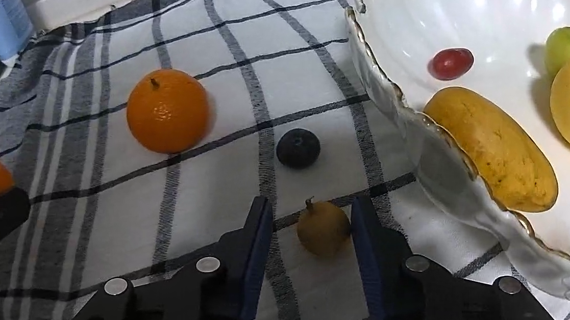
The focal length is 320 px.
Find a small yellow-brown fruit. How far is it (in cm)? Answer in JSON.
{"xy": [322, 226], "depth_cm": 11.9}
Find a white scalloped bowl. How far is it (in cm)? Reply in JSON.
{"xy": [484, 16], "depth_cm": 21.9}
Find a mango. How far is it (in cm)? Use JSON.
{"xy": [492, 149], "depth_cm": 10.3}
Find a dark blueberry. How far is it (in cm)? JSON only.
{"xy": [297, 148], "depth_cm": 15.3}
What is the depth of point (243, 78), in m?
0.20
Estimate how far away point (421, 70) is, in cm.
18.6
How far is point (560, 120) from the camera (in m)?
0.15
